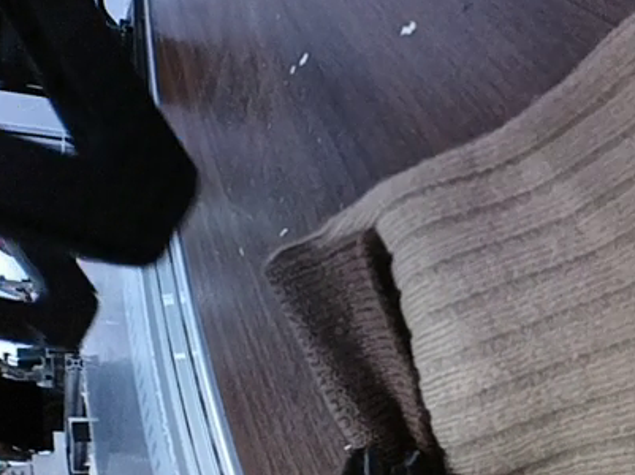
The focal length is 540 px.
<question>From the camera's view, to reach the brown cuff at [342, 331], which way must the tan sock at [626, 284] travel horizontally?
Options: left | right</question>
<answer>left</answer>
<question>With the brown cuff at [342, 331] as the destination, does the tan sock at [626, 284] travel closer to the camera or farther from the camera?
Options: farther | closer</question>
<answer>farther</answer>
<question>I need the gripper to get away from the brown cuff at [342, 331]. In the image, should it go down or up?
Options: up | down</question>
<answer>down</answer>
